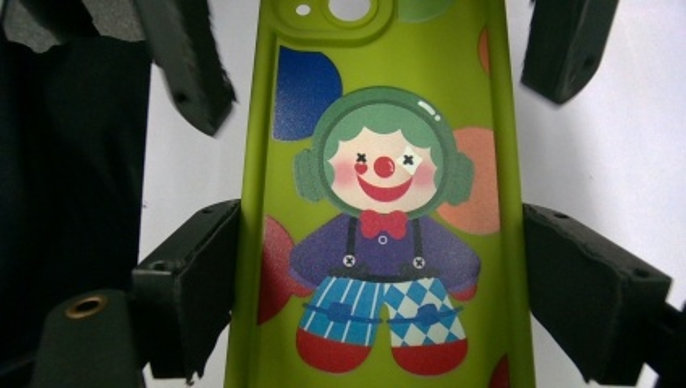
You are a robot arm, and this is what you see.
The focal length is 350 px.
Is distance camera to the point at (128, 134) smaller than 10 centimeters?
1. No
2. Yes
1
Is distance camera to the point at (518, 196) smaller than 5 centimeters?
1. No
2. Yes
1
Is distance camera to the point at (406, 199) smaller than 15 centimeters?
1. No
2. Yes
2
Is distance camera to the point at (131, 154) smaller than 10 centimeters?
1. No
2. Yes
1
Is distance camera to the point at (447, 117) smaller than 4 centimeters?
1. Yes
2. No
2
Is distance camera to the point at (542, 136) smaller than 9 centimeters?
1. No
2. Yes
1
